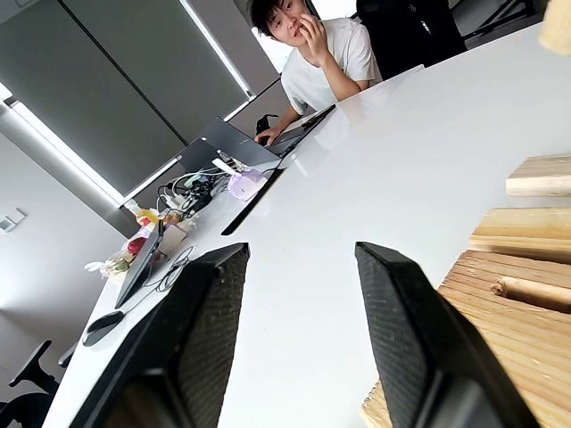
Distance of the surface at x=200, y=204 from camera < 300 centimetres?
Answer:
yes
Which sits closer to the camera, the surface at x=120, y=329 or the surface at x=318, y=38, in this frame?
Answer:
the surface at x=120, y=329
Kindly provide the distance between the surface at x=395, y=304 and the surface at x=495, y=259. Give it in centimetres.
Answer:
15.7 centimetres
Distance of the surface at x=495, y=259 from the lens? Give it in centimetres.
Answer:
18.0 centimetres
